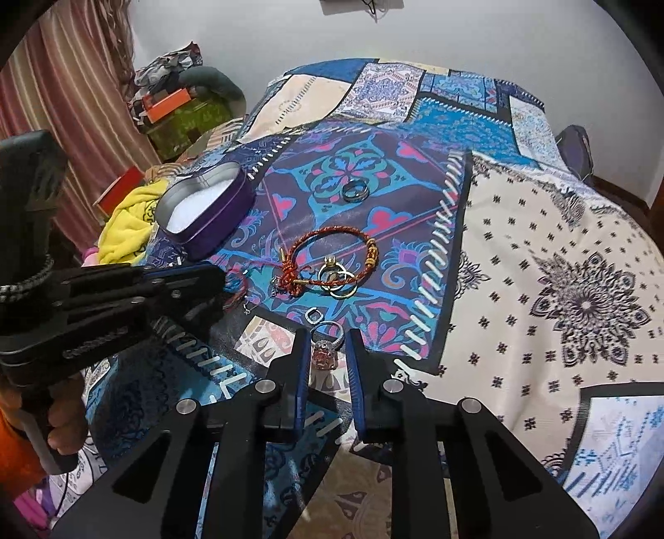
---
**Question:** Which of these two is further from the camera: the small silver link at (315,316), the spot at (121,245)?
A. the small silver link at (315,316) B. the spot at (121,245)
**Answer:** B.

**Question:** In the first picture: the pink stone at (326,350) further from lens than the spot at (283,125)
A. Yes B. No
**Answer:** B.

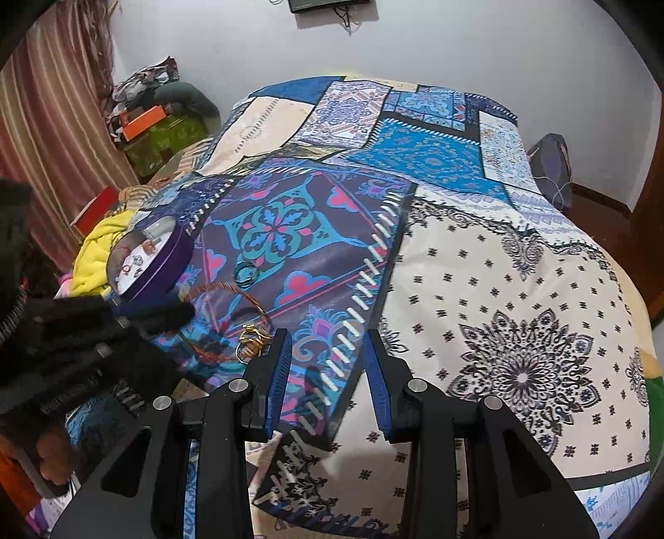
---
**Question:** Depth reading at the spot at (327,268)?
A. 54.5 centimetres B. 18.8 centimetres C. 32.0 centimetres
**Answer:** B.

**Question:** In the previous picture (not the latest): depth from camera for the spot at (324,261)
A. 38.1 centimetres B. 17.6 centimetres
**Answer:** B.

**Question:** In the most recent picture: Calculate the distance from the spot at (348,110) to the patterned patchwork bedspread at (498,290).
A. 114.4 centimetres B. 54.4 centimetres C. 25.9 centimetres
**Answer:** B.

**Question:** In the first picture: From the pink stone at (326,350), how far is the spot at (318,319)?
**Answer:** 2.3 centimetres.

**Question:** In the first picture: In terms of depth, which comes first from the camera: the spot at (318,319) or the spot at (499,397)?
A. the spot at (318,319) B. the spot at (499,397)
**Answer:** B.

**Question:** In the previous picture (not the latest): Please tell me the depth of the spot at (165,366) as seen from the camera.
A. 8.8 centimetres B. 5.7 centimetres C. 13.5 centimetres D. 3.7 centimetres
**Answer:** C.

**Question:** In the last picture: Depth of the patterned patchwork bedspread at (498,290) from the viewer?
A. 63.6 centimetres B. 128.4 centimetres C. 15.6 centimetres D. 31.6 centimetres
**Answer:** C.

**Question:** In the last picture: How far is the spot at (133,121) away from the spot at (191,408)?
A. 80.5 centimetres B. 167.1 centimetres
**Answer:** B.

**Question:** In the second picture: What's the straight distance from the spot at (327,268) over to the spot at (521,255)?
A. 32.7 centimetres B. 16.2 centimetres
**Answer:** B.

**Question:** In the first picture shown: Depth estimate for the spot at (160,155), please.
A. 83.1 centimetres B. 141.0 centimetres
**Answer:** B.

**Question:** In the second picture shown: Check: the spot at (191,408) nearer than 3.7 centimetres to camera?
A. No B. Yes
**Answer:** A.

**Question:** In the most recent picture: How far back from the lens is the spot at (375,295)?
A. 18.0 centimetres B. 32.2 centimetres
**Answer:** A.

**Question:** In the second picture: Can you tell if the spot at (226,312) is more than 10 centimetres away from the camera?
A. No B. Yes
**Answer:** B.

